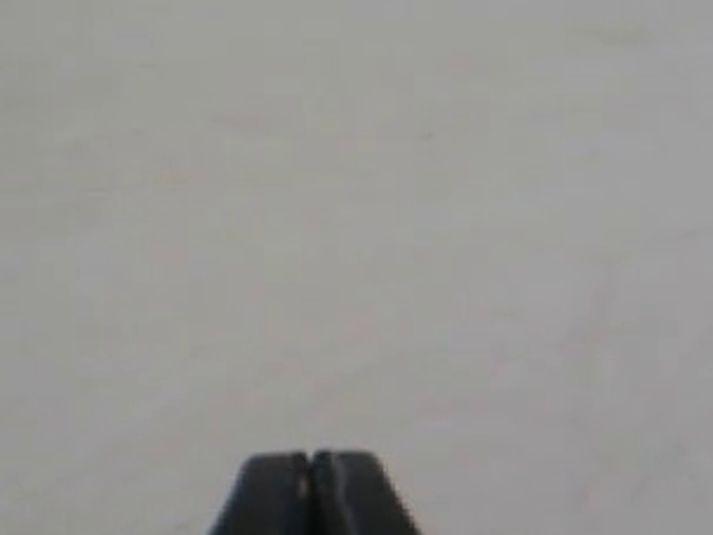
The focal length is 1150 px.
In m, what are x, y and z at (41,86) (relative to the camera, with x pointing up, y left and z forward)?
(0.043, 0.075, 0.269)

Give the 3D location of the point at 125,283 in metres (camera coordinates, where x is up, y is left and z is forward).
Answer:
(-0.004, 0.050, 0.251)

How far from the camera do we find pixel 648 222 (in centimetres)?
26.5

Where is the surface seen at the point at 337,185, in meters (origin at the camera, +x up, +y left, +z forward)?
(0.019, 0.004, 0.264)

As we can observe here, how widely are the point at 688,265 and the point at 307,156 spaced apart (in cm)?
8.9

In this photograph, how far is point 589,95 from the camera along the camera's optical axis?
10.94 inches

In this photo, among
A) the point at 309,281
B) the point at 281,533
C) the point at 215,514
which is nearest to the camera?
the point at 281,533

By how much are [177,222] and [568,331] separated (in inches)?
3.51

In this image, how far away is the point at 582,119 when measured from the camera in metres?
0.28

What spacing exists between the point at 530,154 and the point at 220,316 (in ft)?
0.27

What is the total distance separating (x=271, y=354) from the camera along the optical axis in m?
0.25

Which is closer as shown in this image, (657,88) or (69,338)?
(69,338)

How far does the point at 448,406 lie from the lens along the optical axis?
0.24m

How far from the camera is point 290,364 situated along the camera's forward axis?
246mm

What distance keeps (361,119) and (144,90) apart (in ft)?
0.17

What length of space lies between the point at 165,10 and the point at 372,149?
6.3 centimetres

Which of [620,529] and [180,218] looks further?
[180,218]

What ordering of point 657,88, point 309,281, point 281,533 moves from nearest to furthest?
1. point 281,533
2. point 309,281
3. point 657,88

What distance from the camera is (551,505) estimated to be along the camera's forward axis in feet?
0.78

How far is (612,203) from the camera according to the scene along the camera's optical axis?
267 millimetres

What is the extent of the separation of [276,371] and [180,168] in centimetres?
5.3

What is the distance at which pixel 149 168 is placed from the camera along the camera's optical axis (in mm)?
263
